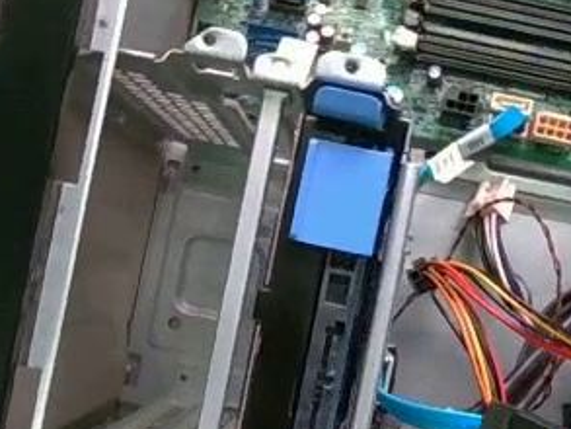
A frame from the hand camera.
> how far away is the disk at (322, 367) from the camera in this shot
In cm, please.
around 19.4 cm
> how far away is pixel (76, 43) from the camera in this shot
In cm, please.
around 18.7 cm
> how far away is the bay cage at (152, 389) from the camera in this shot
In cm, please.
around 34.5 cm
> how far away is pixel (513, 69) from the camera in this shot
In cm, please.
around 32.4 cm
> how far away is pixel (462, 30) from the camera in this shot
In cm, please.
around 33.0 cm
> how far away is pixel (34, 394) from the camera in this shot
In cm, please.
around 18.7 cm
